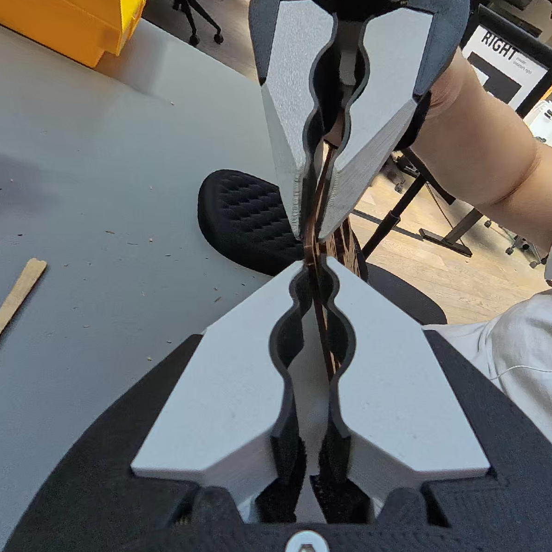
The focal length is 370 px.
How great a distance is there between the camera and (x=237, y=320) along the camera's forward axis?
0.101 metres

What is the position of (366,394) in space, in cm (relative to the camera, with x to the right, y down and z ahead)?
(2.0, 2.5, 7.5)

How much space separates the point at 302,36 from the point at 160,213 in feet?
0.662

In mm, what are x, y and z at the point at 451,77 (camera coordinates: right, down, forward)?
(106, -117, 218)

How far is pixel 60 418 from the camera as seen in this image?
7.46 inches

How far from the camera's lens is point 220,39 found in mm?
3128

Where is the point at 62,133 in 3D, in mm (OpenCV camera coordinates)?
(-168, -114, 332)

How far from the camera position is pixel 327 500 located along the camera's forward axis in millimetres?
215

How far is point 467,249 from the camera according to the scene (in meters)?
2.744

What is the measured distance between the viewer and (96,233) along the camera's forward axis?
0.910 feet

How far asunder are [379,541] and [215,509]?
0.083 ft

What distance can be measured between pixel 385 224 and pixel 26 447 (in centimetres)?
90.5

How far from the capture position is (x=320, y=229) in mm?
141

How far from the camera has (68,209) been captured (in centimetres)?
28.0

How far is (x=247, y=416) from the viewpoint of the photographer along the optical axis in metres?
0.073
